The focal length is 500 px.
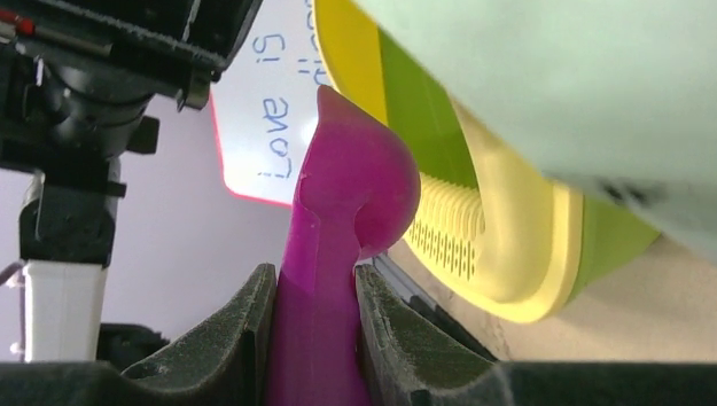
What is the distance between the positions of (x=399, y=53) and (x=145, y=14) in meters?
0.311

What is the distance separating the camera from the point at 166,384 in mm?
61

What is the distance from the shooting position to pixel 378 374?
83 mm

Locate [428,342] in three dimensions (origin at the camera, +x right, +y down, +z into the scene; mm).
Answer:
(12, 24, 87)

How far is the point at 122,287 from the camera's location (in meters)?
0.787

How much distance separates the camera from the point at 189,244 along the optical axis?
807 mm

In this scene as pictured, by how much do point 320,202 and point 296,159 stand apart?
0.544 m

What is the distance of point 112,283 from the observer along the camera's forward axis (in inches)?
30.76

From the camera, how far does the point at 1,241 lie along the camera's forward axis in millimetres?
743

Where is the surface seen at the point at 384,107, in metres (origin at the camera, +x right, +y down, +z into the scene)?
(0.024, -0.091, 0.482)

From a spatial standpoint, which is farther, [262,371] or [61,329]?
[61,329]

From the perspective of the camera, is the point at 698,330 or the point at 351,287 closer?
the point at 351,287

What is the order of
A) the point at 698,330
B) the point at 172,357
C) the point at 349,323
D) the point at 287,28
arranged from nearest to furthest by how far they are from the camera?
1. the point at 172,357
2. the point at 349,323
3. the point at 698,330
4. the point at 287,28

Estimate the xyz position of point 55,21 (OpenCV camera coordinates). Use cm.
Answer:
(-11.9, -7.2, 18.9)

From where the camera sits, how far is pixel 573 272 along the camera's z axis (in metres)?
0.246

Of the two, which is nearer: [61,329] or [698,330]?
[698,330]

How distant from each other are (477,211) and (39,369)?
1.000ft

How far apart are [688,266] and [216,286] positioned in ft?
2.304

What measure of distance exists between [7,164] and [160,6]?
148 millimetres

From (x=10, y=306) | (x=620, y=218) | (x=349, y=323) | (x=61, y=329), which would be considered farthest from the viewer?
(x=10, y=306)

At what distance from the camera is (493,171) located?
24.6 centimetres

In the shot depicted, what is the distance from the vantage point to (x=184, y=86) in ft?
0.730

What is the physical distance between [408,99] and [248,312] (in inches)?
16.19
